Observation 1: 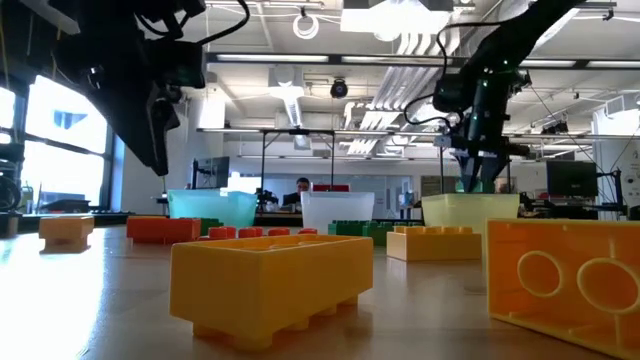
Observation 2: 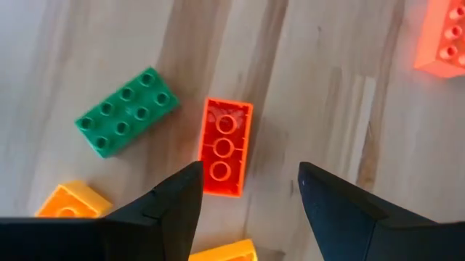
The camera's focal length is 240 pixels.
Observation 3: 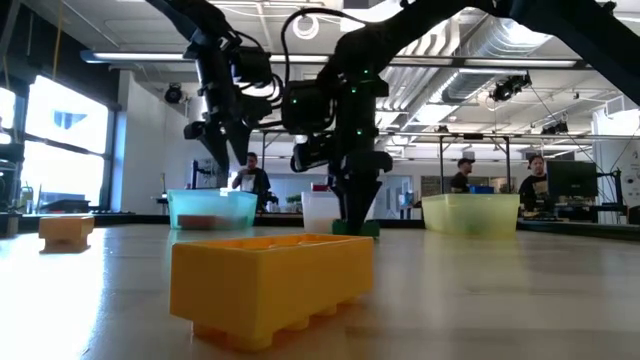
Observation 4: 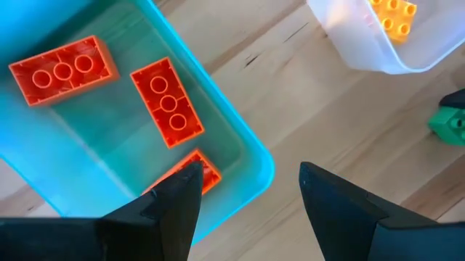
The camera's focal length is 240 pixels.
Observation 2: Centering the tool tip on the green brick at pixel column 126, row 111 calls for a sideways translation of 3 inches left.
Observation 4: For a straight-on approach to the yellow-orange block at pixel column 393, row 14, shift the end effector 5 inches right and 3 inches up.
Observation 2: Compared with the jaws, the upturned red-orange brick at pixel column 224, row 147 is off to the left.
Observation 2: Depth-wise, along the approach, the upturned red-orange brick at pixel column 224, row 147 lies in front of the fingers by 2 inches.
